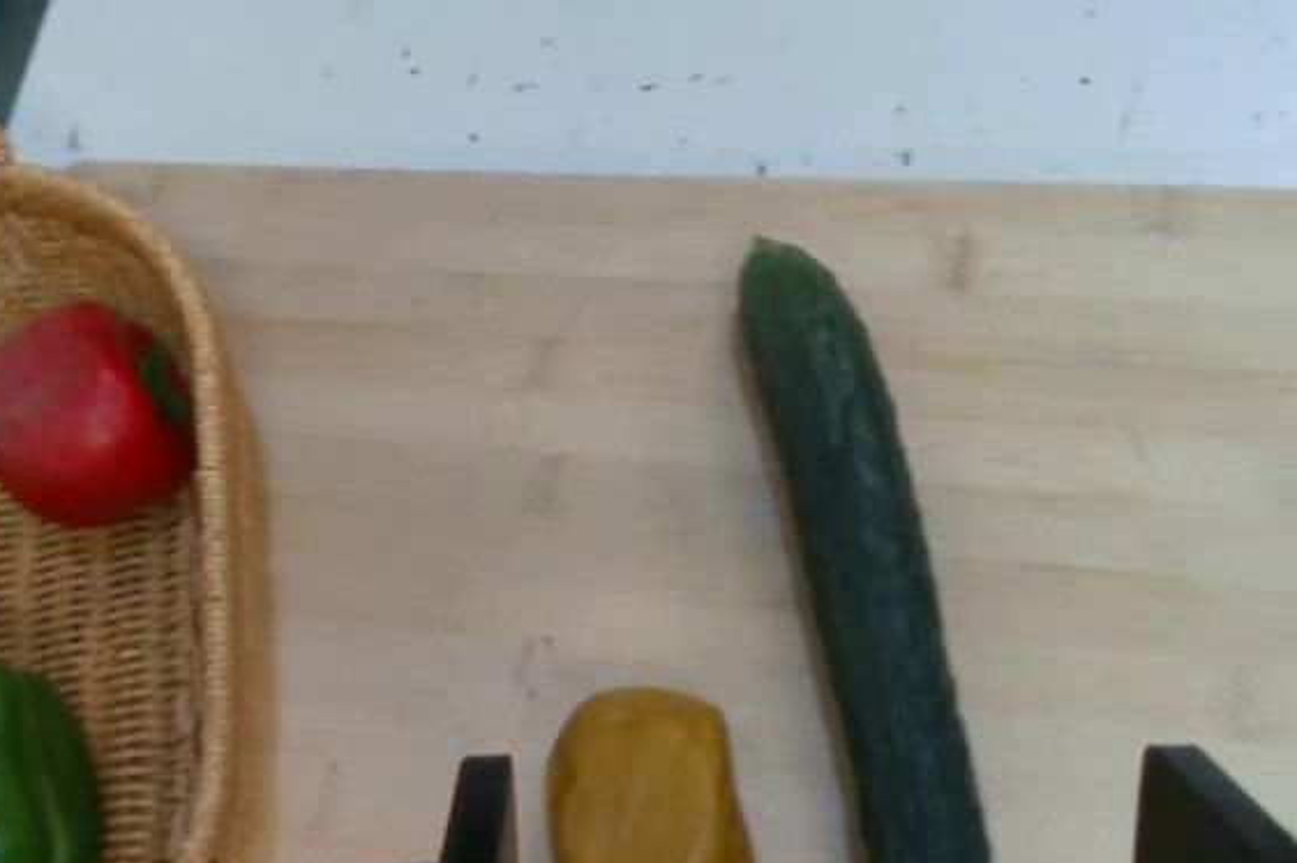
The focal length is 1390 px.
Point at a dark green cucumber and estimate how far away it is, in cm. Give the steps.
Pixel: (822, 391)
Endpoints: (819, 637), (939, 611)
Span in pixels = sqrt((939 - 819)^2 + (637 - 611)^2) = 123 px
Actual span: about 3.6 cm
Depth = focal length * actual span / span in pixels = 1390 * 3.6 / 123 = 40.7 cm
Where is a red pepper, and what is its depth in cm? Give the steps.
Pixel: (84, 428)
Endpoints: (35, 322), (131, 514)
Span in pixels = sqrt((131 - 35)^2 + (514 - 322)^2) = 215 px
Actual span: about 7.3 cm
Depth = focal length * actual span / span in pixels = 1390 * 7.3 / 215 = 47.2 cm
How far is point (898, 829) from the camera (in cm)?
39.2
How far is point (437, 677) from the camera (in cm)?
48.5
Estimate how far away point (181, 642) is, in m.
0.50
